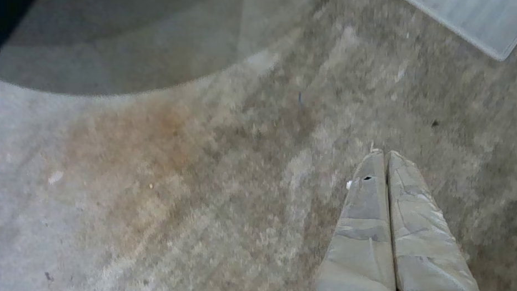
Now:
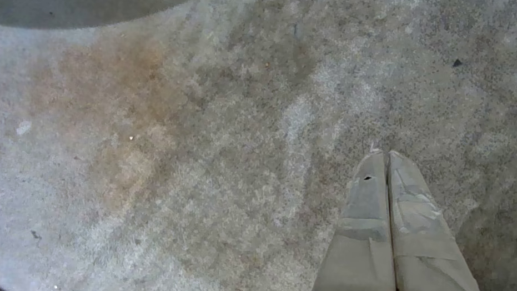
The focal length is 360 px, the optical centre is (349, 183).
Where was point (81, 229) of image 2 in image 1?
[93, 270]
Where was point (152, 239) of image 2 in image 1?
[160, 279]
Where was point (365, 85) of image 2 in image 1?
[358, 141]
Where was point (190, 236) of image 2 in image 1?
[196, 276]
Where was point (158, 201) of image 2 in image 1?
[169, 243]
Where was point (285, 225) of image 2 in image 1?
[286, 265]
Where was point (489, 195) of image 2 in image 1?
[470, 235]
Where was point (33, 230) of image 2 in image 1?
[46, 272]
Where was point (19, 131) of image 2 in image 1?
[51, 180]
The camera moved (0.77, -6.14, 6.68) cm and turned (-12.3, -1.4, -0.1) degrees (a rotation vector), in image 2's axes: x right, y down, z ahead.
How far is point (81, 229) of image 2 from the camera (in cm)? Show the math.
In image 1: (93, 270)
Lens distortion: small
Corrected for the turn = (93, 270) rotated by (12.3, 1.4, 0.1) degrees = (113, 190)
Parallax in y = 190 − 229 = -39 px
Pixels from centre = 190 − 183 = 7 px
Depth = (focal length × move down − pixels from centre × move ahead) ÷ parallax = (360 × (-6.14) − 7 × 6.68) ÷ (-39) = (-2210.4 − 46.76) ÷ (-39) = -2257.16 ÷ (-39) = 57.9 cm
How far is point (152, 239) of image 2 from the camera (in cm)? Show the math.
In image 1: (160, 279)
Lens distortion: small
Corrected for the turn = (160, 279) rotated by (12.3, 1.4, 0.1) degrees = (177, 199)
Parallax in y = 199 − 239 = -40 px
Pixels from centre = 199 − 183 = 16 px
Depth = (focal length × move down − pixels from centre × move ahead) ÷ parallax = (360 × (-6.14) − 16 × 6.68) ÷ (-40) = (-2210.4 − 106.88) ÷ (-40) = -2317.28 ÷ (-40) = 57.9 cm
